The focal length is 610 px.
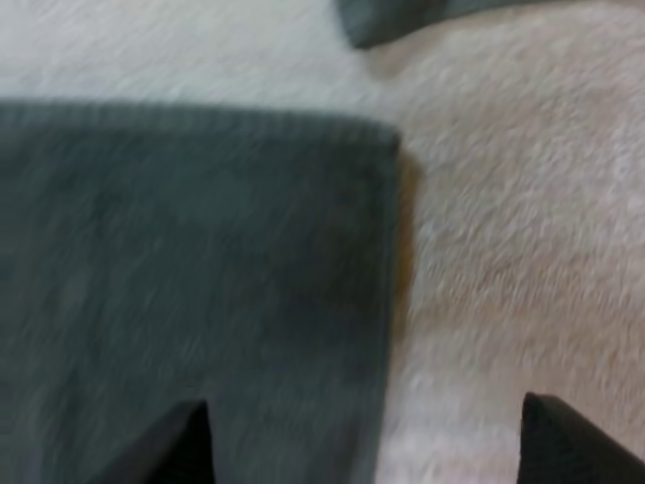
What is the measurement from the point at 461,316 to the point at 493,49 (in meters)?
0.134

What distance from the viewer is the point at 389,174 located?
0.987ft

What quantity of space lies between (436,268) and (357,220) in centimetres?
4.6

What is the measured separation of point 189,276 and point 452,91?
0.523ft

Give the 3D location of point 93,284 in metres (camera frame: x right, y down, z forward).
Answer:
(-0.117, 0.017, 0.306)

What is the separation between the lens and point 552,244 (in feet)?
0.972

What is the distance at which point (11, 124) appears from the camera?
1.032ft

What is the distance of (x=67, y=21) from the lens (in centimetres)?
32.7

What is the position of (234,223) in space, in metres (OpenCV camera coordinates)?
(-0.047, -0.014, 0.302)

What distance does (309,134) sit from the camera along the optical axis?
0.988 feet

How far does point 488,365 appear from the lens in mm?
293

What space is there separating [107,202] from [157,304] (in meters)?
0.058

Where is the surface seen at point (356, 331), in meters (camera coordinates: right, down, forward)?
(0.013, 0.038, 0.293)

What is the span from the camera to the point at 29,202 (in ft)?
1.025

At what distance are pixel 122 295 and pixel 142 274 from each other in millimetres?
14

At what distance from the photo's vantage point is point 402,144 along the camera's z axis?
30.7 centimetres

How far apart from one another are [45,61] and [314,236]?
0.173 meters

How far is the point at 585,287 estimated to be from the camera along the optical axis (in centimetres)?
29.3
